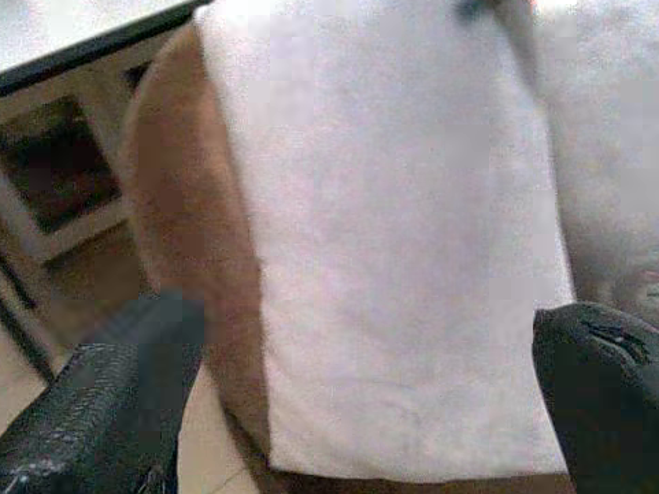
Operator: Depth to the spot at x=369, y=204, please. (in cm) Round it.
Robot: Roughly 36 cm
Operator: Guess how far the spot at x=585, y=47 is from the lens. (in cm) Round it.
Robot: Roughly 53 cm
Operator: Tell me how far it is between the spot at x=561, y=0 and the spot at x=266, y=70. (in cm) Round it.
Robot: Roughly 33 cm
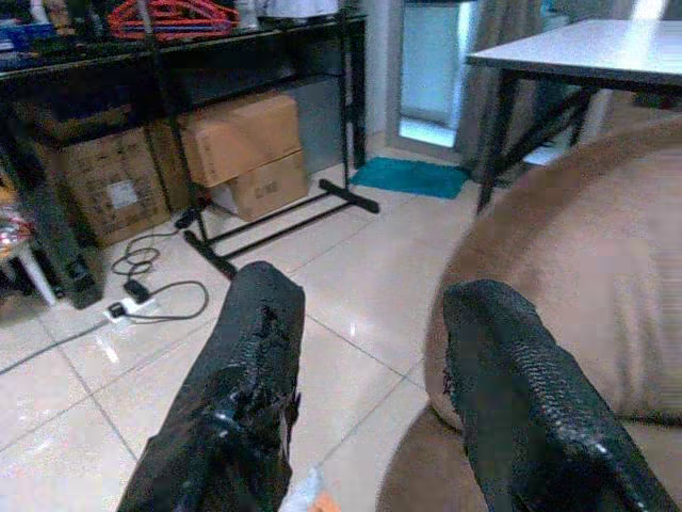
Operator: Depth to the spot at x=298, y=300, please. (in cm) Round it.
Robot: Roughly 9 cm
Operator: Guess how far the spot at x=651, y=159 is from the lens. (in cm) Round it.
Robot: Roughly 44 cm
Operator: Tell me how far it is between the spot at x=617, y=379 and the spot at x=298, y=300. (in cm) Round it.
Robot: Roughly 48 cm
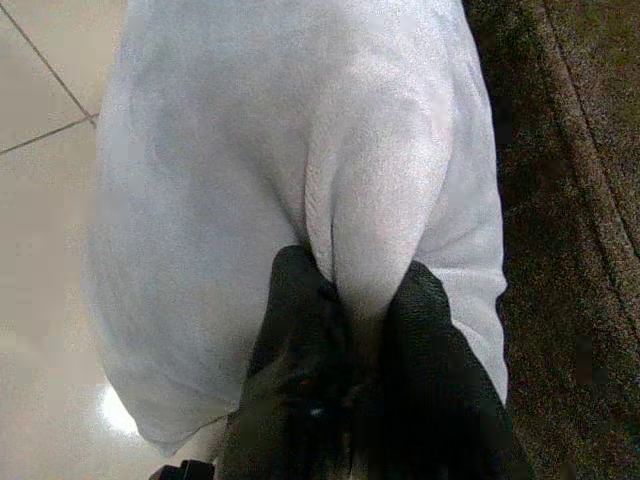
Operator: Depth to the spot at x=424, y=205, please. (in cm) Round it.
Robot: Roughly 7 cm
Operator: Guess how far the spot at x=477, y=332 is from the lens. (in cm) Round it.
Robot: Roughly 12 cm
Operator: Tell me how far it is between the spot at x=477, y=332 and the spot at x=223, y=264. (in cm) Round it.
Robot: Roughly 7 cm
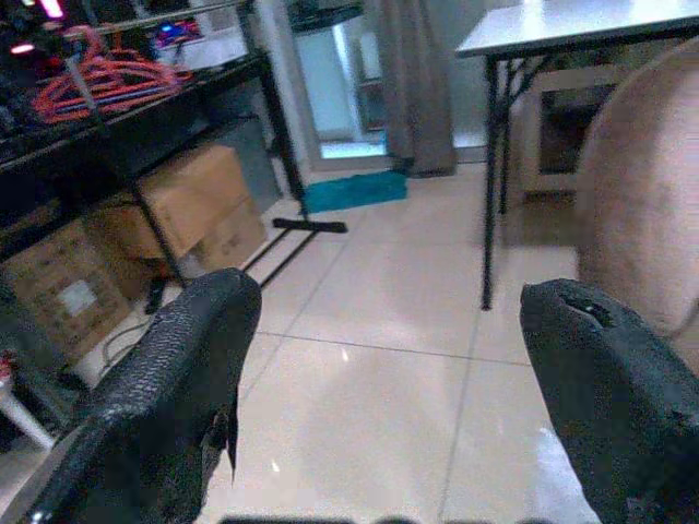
Operator: Depth to the spot at x=203, y=360, please. (in cm) Round it.
Robot: Roughly 7 cm
Operator: Guess how far the spot at x=202, y=281 is from the lens. (in cm) Round it.
Robot: Roughly 9 cm
Operator: Tell me how far it is between the spot at x=203, y=360 and the spot at x=120, y=104. (in cm) Round it.
Robot: Roughly 120 cm
